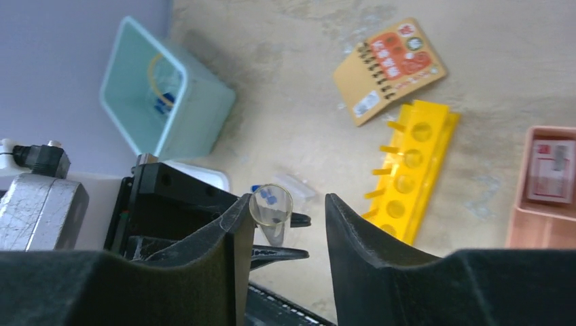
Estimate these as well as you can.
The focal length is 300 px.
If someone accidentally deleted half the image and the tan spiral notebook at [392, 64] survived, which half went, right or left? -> left
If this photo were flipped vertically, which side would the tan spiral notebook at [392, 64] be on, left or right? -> right
